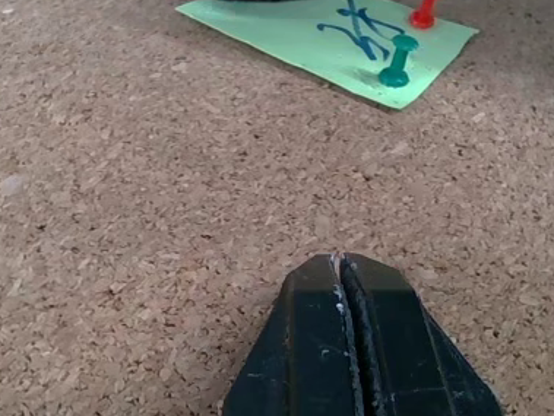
The red pushpin located at 424,5 and the point at 160,222 differ in depth, and the closer of them is the point at 160,222.
The estimated distance from the red pushpin located at 424,5 to the point at 461,264 is 88 millimetres.
Depth-wise, of the point at 353,51 and the point at 110,149, the nearer is the point at 110,149.
From the viewpoint of this photo, the point at 320,95 is 147 millimetres away.
As far as I can tell, the green pushpin located at 396,60 is 147 millimetres from the camera.
The image puts the point at 461,264 at a depth of 112 millimetres.
